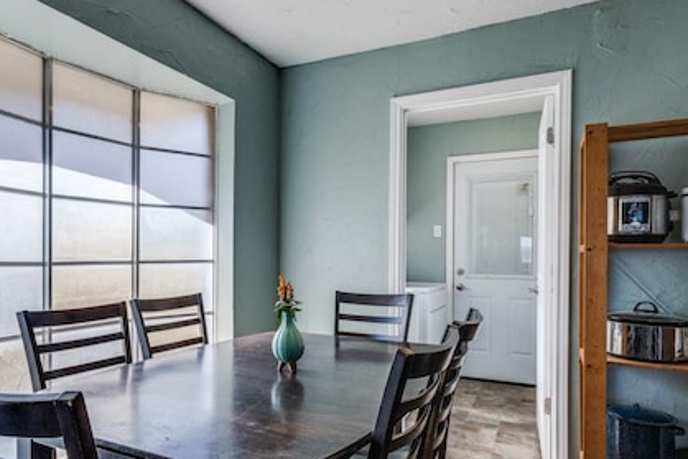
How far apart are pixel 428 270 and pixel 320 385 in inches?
136

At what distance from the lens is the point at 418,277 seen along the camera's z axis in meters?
4.83

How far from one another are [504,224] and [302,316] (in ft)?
7.38

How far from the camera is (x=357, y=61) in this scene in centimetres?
325

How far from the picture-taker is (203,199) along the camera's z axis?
299cm

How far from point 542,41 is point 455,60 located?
1.53 feet

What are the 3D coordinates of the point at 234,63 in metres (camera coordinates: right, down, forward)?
(-0.71, -1.04, 2.99)

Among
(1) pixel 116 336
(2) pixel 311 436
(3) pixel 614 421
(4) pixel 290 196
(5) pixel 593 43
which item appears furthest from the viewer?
(4) pixel 290 196

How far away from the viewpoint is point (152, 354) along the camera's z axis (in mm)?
1855

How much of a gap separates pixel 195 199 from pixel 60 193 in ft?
2.97

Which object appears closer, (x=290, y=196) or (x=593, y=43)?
(x=593, y=43)

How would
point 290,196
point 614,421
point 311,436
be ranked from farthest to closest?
point 290,196
point 614,421
point 311,436

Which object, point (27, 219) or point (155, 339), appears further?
point (155, 339)

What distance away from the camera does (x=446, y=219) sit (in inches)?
186

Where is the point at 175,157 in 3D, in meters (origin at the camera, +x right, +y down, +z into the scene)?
(-1.05, -0.44, 2.81)

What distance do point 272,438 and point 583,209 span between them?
6.18 ft

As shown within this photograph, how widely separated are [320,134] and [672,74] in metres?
1.95

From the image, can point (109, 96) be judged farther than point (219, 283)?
No

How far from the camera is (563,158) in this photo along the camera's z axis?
2.68 metres

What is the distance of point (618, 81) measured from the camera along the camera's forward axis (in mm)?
2646

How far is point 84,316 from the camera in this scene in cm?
164

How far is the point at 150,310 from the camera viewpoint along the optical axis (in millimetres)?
1936

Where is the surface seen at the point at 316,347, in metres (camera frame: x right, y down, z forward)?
(-0.13, 0.52, 2.00)
